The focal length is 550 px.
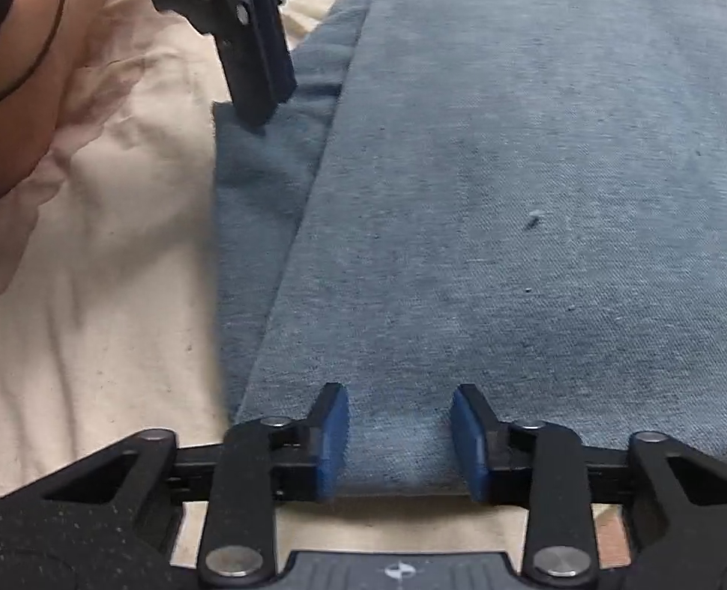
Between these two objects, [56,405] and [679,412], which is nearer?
[679,412]

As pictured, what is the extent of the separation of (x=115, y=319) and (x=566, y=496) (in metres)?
0.201

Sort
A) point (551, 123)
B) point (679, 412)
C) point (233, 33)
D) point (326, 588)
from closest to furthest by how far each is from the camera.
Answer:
point (326, 588)
point (679, 412)
point (233, 33)
point (551, 123)

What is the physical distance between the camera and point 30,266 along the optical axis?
0.251m

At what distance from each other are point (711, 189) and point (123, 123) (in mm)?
303

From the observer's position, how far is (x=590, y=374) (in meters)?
0.160

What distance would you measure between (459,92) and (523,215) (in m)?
0.067

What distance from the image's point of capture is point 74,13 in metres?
0.310

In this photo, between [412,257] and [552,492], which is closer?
[552,492]

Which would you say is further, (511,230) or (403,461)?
(511,230)

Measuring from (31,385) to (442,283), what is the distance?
0.179m

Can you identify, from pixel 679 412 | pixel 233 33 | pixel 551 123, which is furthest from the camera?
pixel 551 123

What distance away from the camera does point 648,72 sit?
8.83 inches

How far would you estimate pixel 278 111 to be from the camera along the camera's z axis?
233 mm

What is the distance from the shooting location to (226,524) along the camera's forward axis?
0.065 meters

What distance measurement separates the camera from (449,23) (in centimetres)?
24.6

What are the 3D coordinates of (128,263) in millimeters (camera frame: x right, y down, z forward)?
(-106, -13, 236)

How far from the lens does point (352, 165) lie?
0.203 meters

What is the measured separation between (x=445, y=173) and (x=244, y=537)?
16.2 cm

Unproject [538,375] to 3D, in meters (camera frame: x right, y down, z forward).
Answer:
(0.052, 0.025, 0.163)

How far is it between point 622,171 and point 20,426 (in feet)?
0.872

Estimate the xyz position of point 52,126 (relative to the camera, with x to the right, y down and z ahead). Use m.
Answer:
(-0.200, -0.104, 0.307)

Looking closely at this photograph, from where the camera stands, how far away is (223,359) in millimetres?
190
